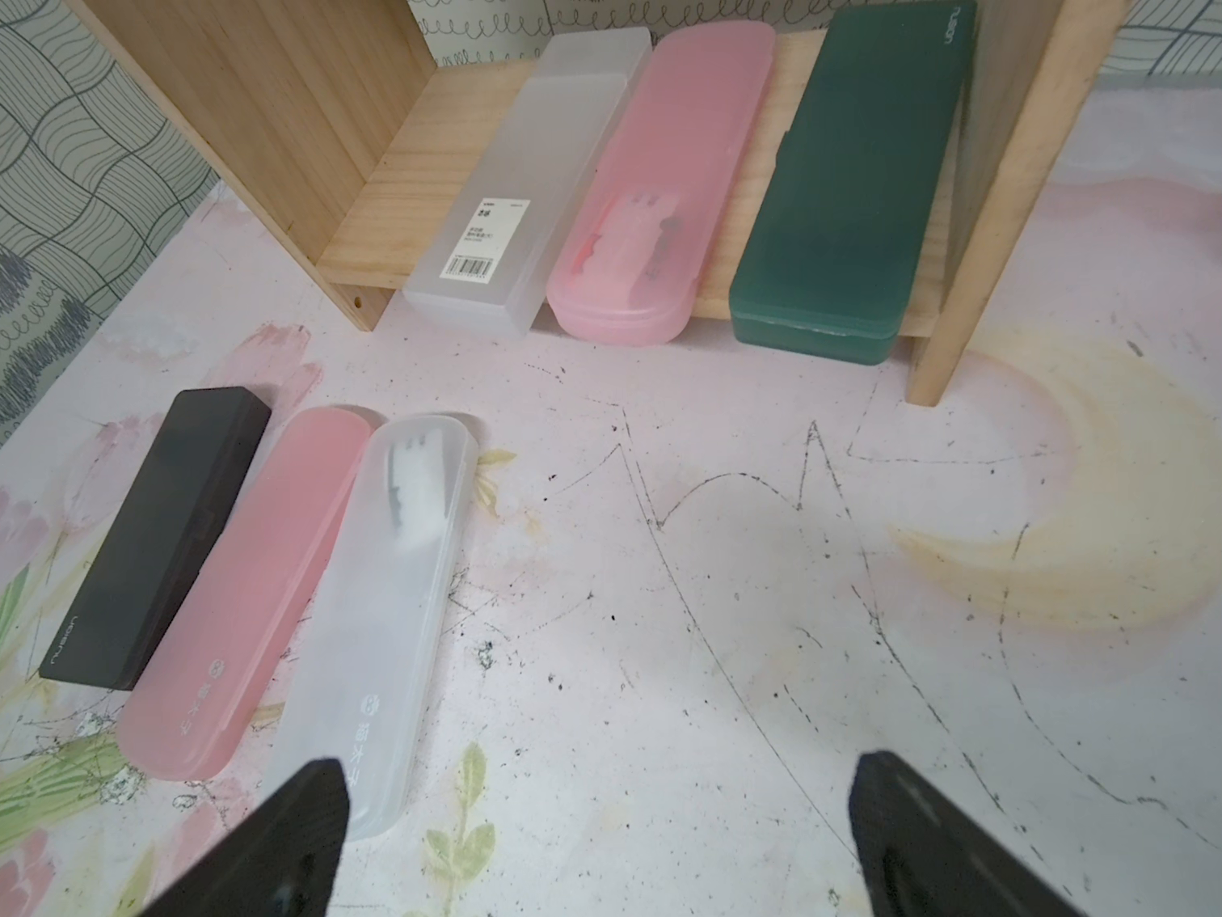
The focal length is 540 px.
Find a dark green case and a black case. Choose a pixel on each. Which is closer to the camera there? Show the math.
Dark green case: pixel (829, 264), depth ≈ 22.9 cm
Black case: pixel (172, 517), depth ≈ 35.9 cm
Comparison: 22.9 < 35.9
Answer: dark green case
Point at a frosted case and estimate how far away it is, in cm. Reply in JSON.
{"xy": [371, 635], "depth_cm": 29.8}
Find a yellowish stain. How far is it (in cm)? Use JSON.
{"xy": [1136, 547], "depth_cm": 23.5}
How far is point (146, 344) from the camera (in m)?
0.502
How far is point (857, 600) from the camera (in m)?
0.255
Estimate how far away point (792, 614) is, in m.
0.259
